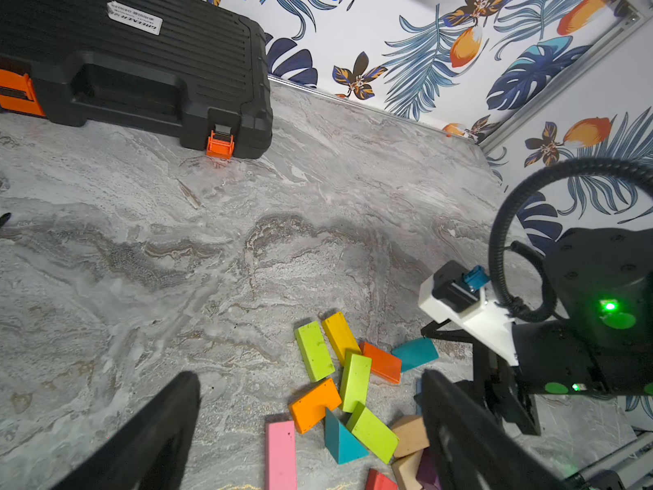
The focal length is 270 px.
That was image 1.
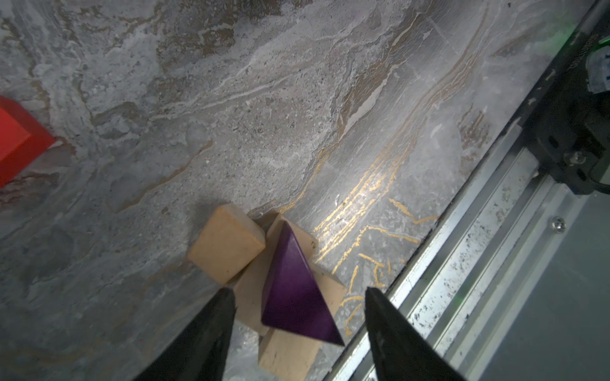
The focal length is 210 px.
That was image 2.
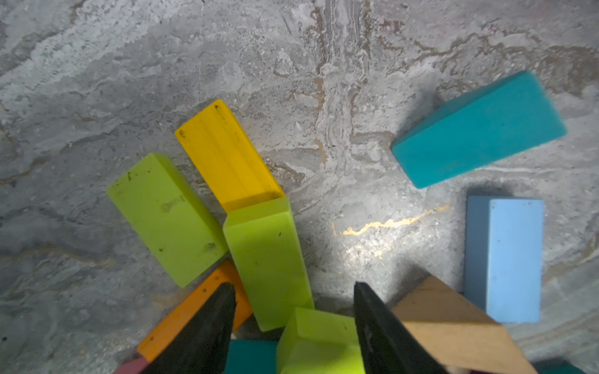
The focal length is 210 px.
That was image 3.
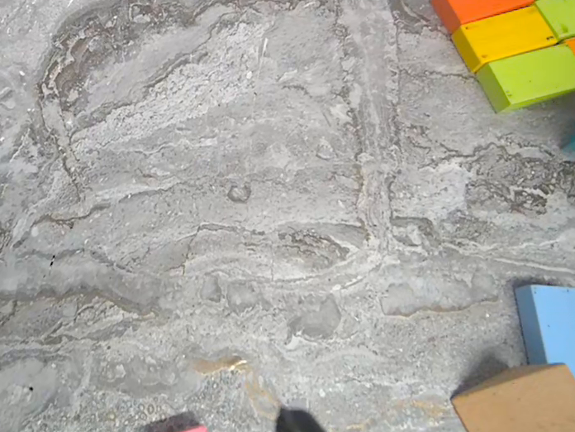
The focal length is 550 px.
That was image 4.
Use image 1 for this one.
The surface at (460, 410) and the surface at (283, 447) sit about 27 centimetres from each other.
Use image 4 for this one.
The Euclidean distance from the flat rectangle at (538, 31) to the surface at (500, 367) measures 21 centimetres.
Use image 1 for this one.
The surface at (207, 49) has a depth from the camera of 40 centimetres.
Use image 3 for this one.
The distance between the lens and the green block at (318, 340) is 9 centimetres.
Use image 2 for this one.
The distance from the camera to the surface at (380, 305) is 8 centimetres.
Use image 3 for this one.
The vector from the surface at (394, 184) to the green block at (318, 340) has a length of 8 centimetres.
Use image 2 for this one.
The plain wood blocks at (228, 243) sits 11 centimetres from the camera.
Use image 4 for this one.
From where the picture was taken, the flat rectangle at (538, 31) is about 42 centimetres away.
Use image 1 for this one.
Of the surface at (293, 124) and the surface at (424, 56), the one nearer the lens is the surface at (293, 124).
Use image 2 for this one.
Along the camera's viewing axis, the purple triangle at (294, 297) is 10 centimetres out.
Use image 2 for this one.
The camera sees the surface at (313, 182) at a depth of 14 centimetres.
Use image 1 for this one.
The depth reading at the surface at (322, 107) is 59 centimetres.
